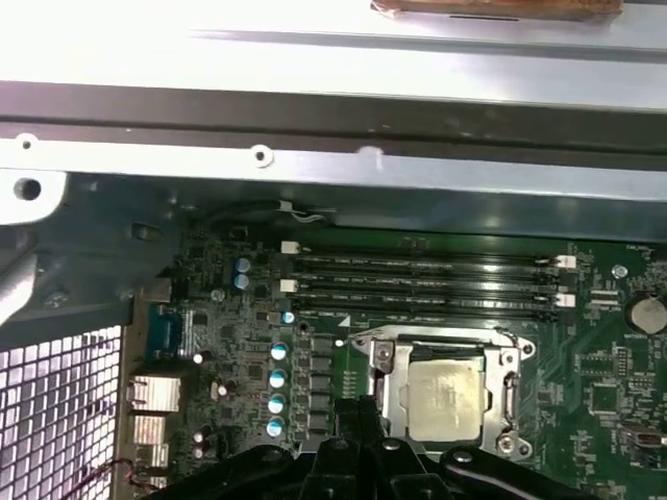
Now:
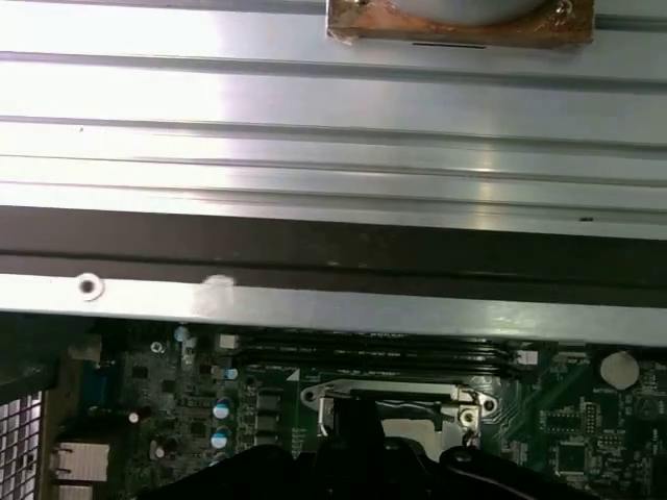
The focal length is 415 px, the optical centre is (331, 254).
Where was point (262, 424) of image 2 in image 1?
[317, 365]
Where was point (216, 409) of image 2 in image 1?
[274, 351]
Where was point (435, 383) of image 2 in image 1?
[476, 329]
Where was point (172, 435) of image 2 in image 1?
[231, 378]
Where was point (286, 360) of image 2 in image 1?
[338, 307]
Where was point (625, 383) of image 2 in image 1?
[655, 328]
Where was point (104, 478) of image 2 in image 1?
[176, 409]
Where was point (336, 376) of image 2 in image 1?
[384, 322]
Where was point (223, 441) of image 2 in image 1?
[280, 381]
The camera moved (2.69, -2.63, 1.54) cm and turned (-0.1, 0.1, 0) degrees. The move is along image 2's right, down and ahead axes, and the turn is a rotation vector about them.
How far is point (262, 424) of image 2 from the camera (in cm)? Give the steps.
In image 1: (317, 365)
Lens distortion: small
Corrected for the turn = (317, 365) rotated by (0.1, -0.1, 0) degrees = (316, 364)
Disparity in y = 364 − 424 = -60 px
Pixels from centre = 364 − 254 = 110 px
Depth = (focal length × move down − pixels from centre × move ahead) ÷ disparity = (415 × (-2.63) − 110 × 1.54) ÷ (-60) = (-1091.45 − 169.4) ÷ (-60) = -1260.85 ÷ (-60) = 21.0 cm
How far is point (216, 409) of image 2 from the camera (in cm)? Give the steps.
In image 1: (274, 351)
Lens distortion: small
Corrected for the turn = (274, 351) rotated by (0.1, -0.1, 0) degrees = (273, 350)
Disparity in y = 350 − 409 = -59 px
Pixels from centre = 350 − 254 = 96 px
Depth = (focal length × move down − pixels from centre × move ahead) ÷ disparity = (415 × (-2.63) − 96 × 1.54) ÷ (-59) = (-1091.45 − 147.84) ÷ (-59) = -1239.29 ÷ (-59) = 21.0 cm
